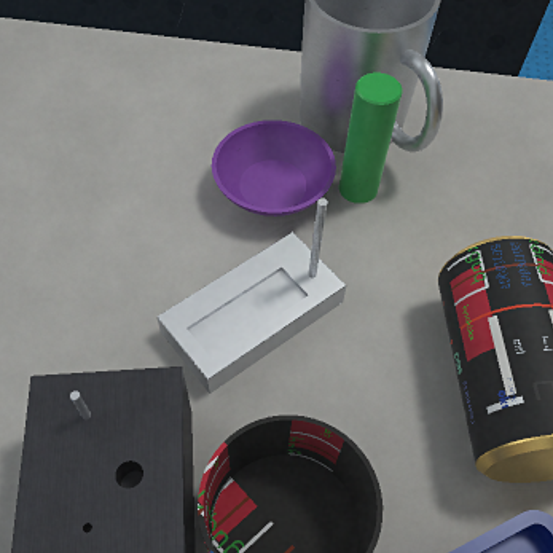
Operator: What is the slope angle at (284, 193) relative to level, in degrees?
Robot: Approximately 0 degrees
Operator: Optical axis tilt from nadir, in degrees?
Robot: Approximately 34 degrees
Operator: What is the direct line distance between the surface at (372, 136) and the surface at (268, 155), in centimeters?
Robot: Approximately 9.3 centimetres
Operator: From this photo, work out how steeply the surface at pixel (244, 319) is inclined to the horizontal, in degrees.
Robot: Approximately 0 degrees
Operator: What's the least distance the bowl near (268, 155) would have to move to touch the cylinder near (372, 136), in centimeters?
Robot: Approximately 0.5 centimetres
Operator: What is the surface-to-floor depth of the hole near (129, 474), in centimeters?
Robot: Approximately 1.5 centimetres
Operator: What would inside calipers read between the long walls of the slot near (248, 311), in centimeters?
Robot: Approximately 2.6 centimetres
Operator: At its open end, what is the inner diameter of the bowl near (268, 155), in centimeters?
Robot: Approximately 7.7 centimetres
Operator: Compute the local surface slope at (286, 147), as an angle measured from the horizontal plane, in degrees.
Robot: Approximately 47 degrees
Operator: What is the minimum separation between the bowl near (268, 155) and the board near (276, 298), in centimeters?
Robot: Approximately 1.3 centimetres
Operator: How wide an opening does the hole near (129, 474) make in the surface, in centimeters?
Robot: Approximately 1.3 centimetres
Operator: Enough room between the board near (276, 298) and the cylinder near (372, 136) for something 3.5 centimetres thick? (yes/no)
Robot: Yes
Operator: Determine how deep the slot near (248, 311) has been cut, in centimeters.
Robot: Approximately 0.3 centimetres
